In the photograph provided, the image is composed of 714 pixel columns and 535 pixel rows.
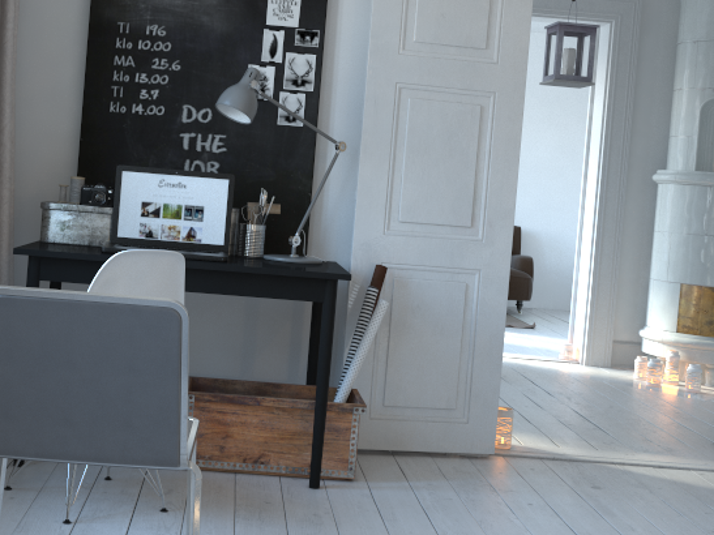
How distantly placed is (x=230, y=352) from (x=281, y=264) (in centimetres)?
69

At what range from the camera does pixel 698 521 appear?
4170 millimetres

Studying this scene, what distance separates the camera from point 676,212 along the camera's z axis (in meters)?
7.55

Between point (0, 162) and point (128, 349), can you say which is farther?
point (0, 162)

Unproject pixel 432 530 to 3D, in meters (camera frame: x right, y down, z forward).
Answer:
(0.23, 0.83, 3.72)

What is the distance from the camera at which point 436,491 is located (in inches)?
166

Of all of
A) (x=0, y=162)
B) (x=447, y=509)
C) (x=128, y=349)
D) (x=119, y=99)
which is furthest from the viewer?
(x=119, y=99)

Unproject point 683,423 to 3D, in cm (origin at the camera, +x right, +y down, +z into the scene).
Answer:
(166, 79, 609)

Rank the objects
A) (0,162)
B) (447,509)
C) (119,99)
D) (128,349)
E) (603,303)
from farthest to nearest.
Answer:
(603,303) → (119,99) → (0,162) → (447,509) → (128,349)

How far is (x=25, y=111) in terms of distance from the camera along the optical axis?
181 inches

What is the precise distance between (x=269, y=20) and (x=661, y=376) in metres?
3.84

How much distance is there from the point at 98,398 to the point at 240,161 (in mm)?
2376

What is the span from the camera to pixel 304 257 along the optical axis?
443cm

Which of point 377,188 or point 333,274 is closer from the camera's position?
point 333,274

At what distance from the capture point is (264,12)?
181 inches

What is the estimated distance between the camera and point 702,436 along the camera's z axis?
5.79m

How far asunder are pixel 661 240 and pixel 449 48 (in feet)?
11.5

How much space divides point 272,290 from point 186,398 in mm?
1651

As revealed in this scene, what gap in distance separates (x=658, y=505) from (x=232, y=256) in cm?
180

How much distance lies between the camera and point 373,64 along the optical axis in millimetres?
4551

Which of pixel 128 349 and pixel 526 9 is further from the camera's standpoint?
pixel 526 9

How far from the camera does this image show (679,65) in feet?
25.1

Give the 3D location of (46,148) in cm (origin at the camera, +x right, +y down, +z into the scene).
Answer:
(-126, -48, 461)
